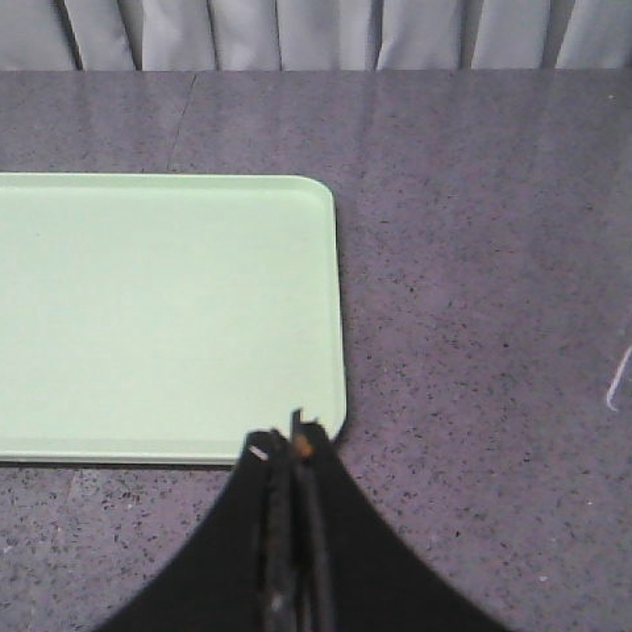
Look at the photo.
The off-center distance of the tray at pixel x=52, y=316 from the gripper centerline is 5.7 inches left.
The estimated depth of the tray from the camera is 16.0 inches.
